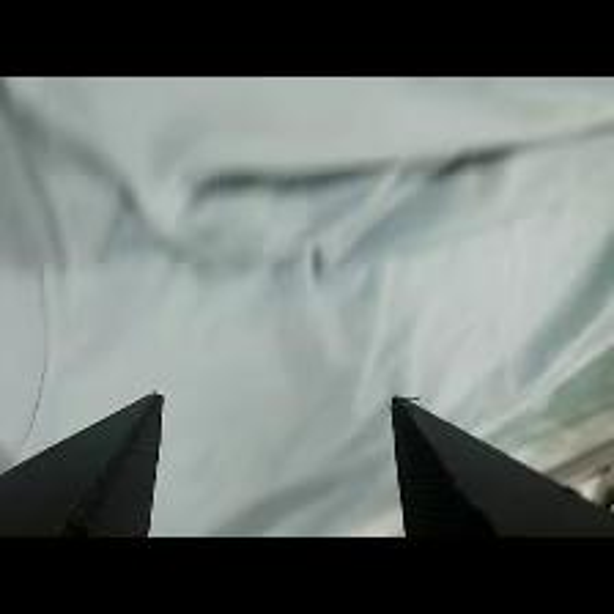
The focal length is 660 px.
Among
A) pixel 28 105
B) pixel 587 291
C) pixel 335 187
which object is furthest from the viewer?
pixel 587 291

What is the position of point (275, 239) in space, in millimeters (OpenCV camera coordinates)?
(-5, -35, 297)

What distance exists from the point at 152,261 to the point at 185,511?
155mm

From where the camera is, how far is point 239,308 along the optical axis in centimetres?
30.6

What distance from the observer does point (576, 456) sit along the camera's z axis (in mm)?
583

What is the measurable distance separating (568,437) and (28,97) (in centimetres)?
50.1

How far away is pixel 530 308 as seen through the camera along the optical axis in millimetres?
431

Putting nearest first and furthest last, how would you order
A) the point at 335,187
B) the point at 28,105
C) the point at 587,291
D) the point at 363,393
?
the point at 28,105 → the point at 335,187 → the point at 363,393 → the point at 587,291

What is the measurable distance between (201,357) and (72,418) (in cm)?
6.3

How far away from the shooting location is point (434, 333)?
392mm

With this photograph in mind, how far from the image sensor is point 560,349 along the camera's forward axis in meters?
0.477

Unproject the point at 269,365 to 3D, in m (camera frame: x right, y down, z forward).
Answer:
(-0.008, 0.025, 0.336)

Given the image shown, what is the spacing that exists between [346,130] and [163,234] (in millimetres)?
93

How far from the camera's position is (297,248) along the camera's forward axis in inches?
12.04

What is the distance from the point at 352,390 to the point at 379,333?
0.038 metres

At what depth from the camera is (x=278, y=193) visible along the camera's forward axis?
286 millimetres

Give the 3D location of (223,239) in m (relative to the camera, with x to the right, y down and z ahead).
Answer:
(-0.027, -0.034, 0.283)

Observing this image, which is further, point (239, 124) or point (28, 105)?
point (239, 124)

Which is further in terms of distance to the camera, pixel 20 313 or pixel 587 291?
pixel 587 291

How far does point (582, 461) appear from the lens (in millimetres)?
585

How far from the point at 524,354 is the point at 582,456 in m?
0.190

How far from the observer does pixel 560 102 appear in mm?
350
